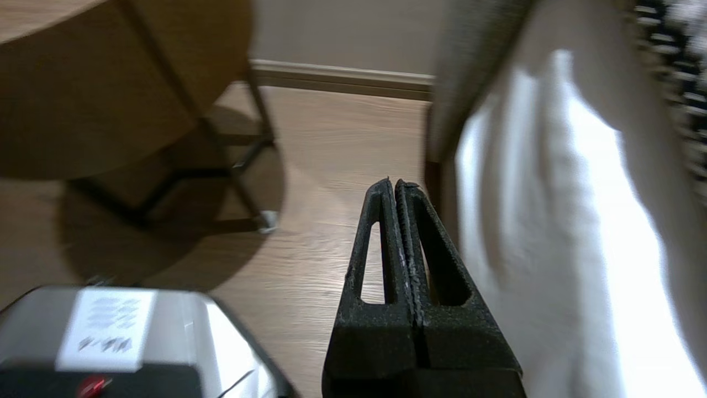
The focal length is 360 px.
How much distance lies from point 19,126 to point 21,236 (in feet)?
2.242

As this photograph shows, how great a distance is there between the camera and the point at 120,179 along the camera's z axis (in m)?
0.811

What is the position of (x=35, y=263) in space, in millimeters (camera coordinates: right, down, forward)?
(-669, 132, 736)

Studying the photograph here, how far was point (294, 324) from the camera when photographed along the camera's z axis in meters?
0.696

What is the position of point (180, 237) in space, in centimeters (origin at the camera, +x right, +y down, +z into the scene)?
(-38.3, 8.0, 77.5)

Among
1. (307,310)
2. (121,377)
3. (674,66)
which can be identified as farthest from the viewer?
(307,310)

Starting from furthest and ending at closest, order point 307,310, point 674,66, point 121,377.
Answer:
point 307,310, point 121,377, point 674,66

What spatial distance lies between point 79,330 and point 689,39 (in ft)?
2.166

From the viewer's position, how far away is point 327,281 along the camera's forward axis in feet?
2.415

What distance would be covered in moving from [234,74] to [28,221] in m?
0.723

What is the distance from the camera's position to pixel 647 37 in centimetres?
21.1

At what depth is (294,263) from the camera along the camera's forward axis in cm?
75.4

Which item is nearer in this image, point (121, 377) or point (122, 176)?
point (121, 377)

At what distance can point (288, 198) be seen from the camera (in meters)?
0.825

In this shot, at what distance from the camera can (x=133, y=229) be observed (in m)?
0.776

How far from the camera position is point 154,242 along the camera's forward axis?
765mm

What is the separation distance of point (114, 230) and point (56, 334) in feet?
1.165

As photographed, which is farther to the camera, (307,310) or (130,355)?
(307,310)

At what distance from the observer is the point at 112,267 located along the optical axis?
0.735m

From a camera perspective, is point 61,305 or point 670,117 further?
point 61,305

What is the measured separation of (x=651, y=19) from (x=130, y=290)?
0.613 m

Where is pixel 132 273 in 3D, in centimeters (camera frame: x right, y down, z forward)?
(-46.2, 15.0, 73.1)

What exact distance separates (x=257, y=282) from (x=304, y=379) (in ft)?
0.690
